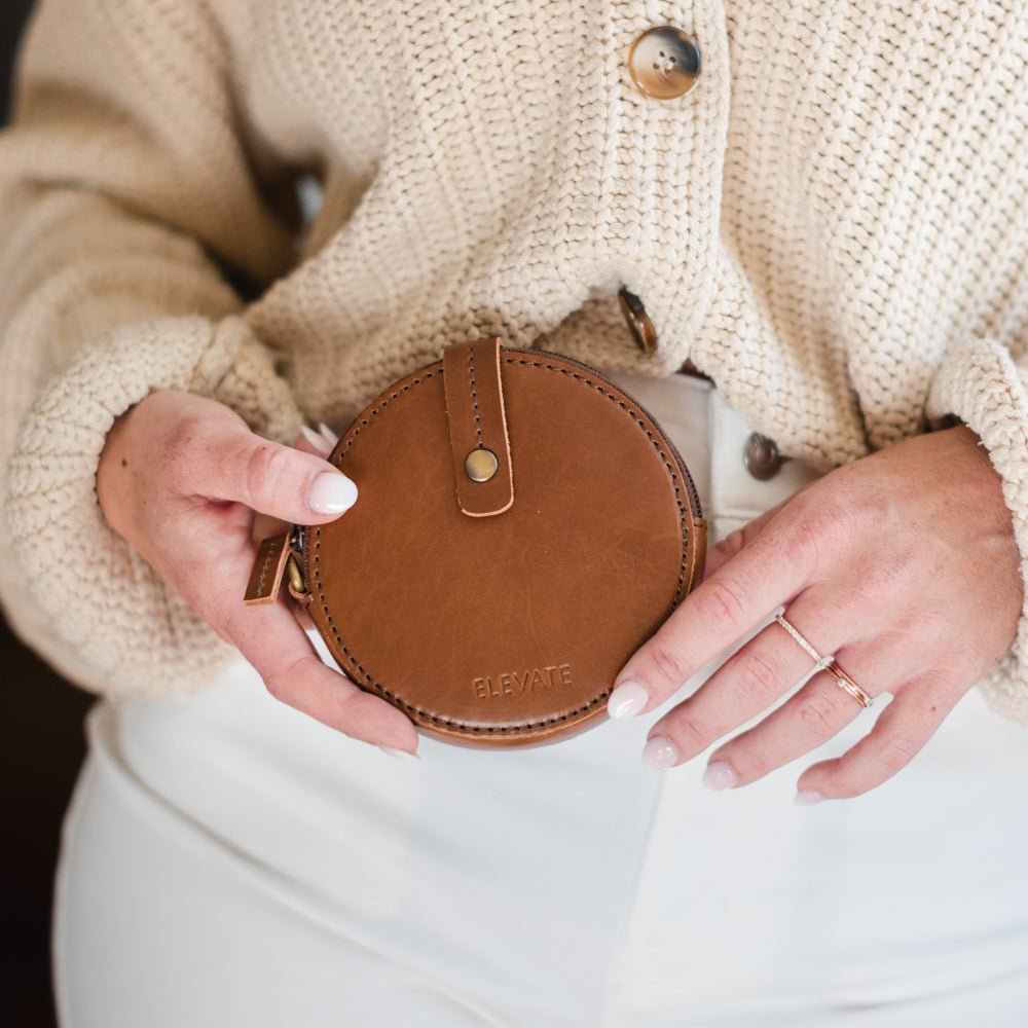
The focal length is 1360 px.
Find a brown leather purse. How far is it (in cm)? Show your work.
Pixel: (497, 546)
Endpoints: (342, 669), (654, 423)
Span in pixels = √((654 - 342)² + (669 - 423)²) = 397 px
Physical span ≈ 10.8 cm
Depth = focal length × physical span / span in pixels = 1360 × 10.8 / 397 = 37.0 cm
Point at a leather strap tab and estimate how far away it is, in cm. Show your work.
Pixel: (478, 427)
Endpoints: (470, 344), (486, 515)
Span in pixels = √((486 - 470)² + (515 - 344)²) = 172 px
Physical span ≈ 4.7 cm
Depth = focal length × physical span / span in pixels = 1360 × 4.7 / 172 = 37.2 cm
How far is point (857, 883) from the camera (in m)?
0.428
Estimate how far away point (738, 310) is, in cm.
40.5
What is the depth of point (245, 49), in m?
0.472
